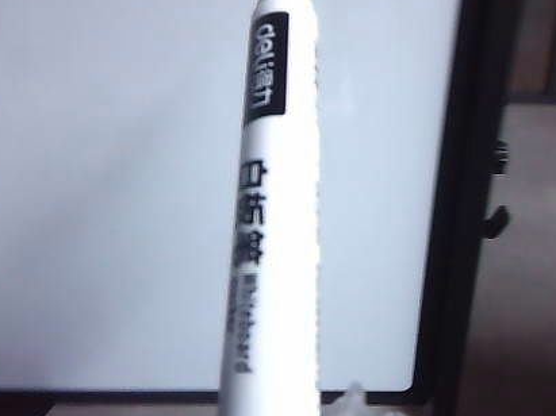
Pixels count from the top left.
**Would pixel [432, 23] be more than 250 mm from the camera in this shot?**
Yes.

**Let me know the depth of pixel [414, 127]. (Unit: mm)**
Pixel [414, 127] sits about 421 mm away.

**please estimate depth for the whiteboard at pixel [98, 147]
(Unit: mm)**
Roughly 441 mm.

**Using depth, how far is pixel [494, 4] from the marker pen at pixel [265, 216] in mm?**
About 322 mm.

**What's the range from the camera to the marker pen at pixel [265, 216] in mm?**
Approximately 99 mm.

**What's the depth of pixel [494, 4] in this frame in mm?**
Roughly 364 mm from the viewpoint.

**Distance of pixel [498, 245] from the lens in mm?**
The depth is 2045 mm.

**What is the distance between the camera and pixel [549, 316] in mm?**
Roughly 1726 mm.

